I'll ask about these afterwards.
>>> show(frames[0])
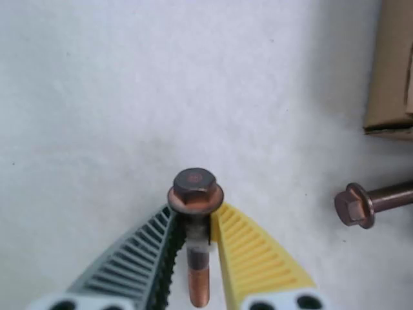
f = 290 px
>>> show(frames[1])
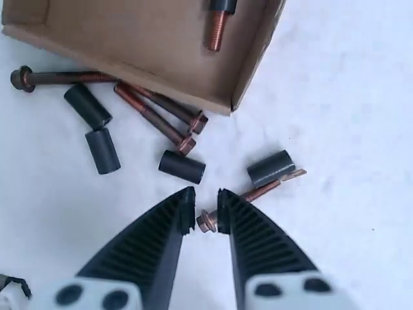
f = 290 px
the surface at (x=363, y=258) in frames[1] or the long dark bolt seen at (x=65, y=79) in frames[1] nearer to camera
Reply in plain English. Looking at the surface at (x=363, y=258) in frames[1] and the long dark bolt seen at (x=65, y=79) in frames[1], what sits nearer the lens is the long dark bolt seen at (x=65, y=79) in frames[1].
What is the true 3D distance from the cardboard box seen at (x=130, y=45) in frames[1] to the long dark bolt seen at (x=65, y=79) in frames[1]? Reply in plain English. From the cardboard box seen at (x=130, y=45) in frames[1] to the long dark bolt seen at (x=65, y=79) in frames[1] it is 5.3 centimeters.
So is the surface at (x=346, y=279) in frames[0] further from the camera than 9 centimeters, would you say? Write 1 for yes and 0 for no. 1
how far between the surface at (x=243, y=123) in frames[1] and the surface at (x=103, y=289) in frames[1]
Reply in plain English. The distance from the surface at (x=243, y=123) in frames[1] to the surface at (x=103, y=289) in frames[1] is 16.9 centimeters.
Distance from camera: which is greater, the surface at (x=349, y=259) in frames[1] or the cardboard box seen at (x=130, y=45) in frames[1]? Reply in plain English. Of the surface at (x=349, y=259) in frames[1] and the cardboard box seen at (x=130, y=45) in frames[1], the one with the larger depth is the surface at (x=349, y=259) in frames[1].
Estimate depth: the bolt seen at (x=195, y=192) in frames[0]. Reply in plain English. Measured from the camera, the bolt seen at (x=195, y=192) in frames[0] is 10.5 centimeters away.
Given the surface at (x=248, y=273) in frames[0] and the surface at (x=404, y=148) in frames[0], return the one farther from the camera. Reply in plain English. Between the surface at (x=404, y=148) in frames[0] and the surface at (x=248, y=273) in frames[0], the one that lies farther from the camera is the surface at (x=404, y=148) in frames[0].
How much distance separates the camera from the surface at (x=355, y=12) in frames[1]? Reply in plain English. The camera is separated from the surface at (x=355, y=12) in frames[1] by 20.3 centimeters.
